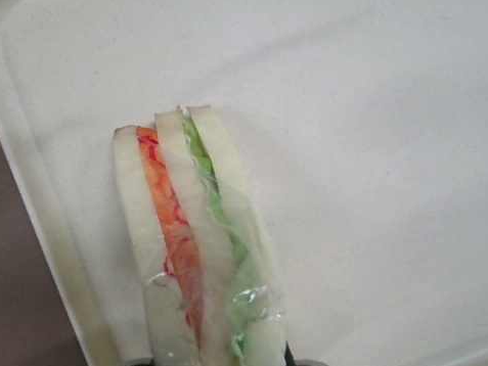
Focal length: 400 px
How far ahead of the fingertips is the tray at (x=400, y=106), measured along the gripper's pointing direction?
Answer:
2.5 in.
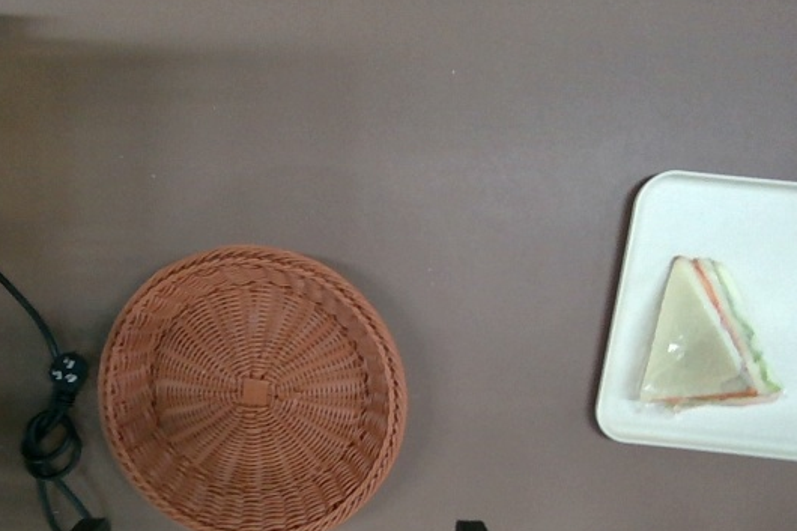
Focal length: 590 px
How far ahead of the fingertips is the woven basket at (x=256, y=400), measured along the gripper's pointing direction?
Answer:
16.4 in.
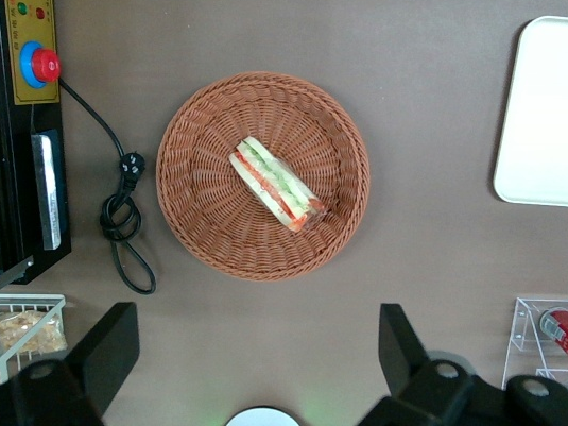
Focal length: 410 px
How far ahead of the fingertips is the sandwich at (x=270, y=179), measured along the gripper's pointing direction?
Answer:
14.5 in.
